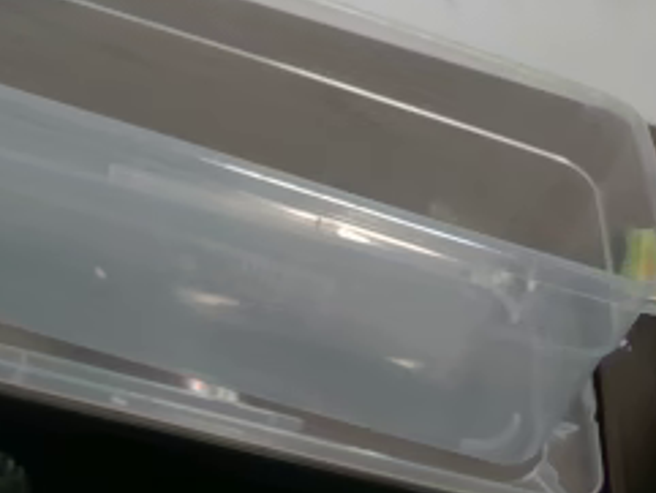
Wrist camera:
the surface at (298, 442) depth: 0.308 m
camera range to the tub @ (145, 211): 0.272 m
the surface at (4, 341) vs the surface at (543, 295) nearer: the surface at (543, 295)
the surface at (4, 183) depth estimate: 0.278 m
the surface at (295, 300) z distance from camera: 0.286 m
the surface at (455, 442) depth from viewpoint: 0.316 m
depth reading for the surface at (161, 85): 0.391 m
